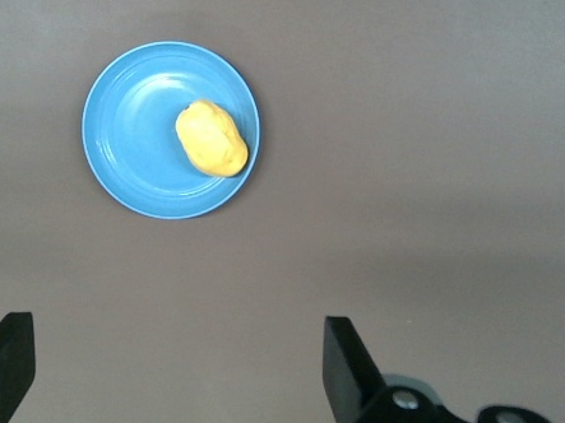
**Question:** For a two-finger grasp, how wide is the blue plate at [138, 159]?
**Answer:** Looks like 20cm.

**Question:** For a two-finger grasp, how wide is the yellow potato at [211, 140]?
**Answer:** Looks like 6cm.

**Question:** Work out how far the blue plate at [138, 159] is from the yellow potato at [211, 140].
**Answer:** That's roughly 10cm.

**Question:** How long do you think the yellow potato at [211, 140] is?
**Answer:** Probably 9cm.

